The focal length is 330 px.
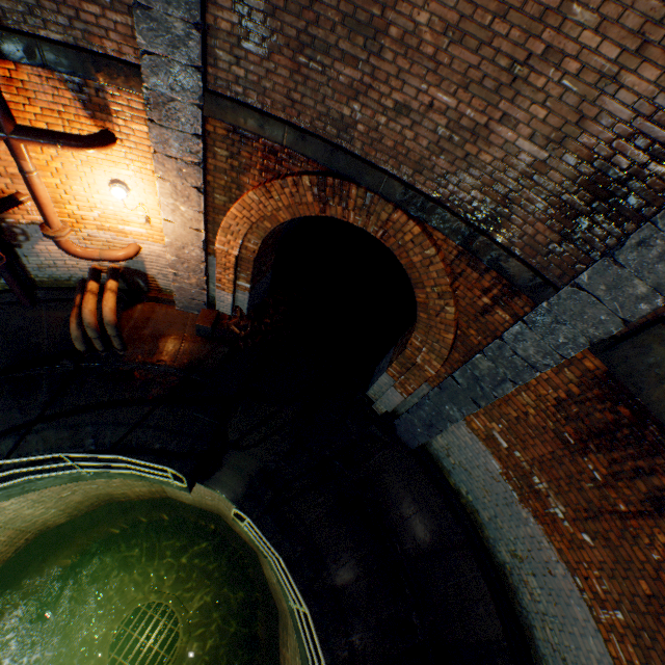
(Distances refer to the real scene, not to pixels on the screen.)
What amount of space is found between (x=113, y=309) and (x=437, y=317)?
5.60 meters

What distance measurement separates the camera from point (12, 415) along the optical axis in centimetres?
579

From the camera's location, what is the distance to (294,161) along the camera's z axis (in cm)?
454

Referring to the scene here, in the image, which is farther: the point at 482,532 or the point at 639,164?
the point at 482,532

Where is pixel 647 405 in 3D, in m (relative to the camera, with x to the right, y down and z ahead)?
(3.34, 0.78, 3.52)

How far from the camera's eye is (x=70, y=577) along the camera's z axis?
1227 centimetres

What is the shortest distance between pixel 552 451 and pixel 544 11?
16.1 feet

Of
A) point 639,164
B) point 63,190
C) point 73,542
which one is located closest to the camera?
point 639,164

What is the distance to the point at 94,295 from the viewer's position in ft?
19.6

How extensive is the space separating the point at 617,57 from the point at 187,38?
403cm

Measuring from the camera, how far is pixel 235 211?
5.21 m

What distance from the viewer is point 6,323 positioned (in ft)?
20.7

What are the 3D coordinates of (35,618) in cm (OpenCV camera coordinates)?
(-1023, 987, 1147)

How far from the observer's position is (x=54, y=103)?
4156mm

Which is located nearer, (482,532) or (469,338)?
(469,338)

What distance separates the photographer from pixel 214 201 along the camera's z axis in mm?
5285

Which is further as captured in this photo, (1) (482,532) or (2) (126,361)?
(2) (126,361)

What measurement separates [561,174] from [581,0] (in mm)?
1287

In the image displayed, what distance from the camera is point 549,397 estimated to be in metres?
4.47

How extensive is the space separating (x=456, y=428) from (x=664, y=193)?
14.2 ft

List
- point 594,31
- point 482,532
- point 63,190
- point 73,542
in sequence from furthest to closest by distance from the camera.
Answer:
point 73,542
point 482,532
point 63,190
point 594,31

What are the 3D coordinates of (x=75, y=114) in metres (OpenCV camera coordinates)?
(-3.31, -2.81, 4.29)

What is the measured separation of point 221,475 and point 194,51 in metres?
6.63
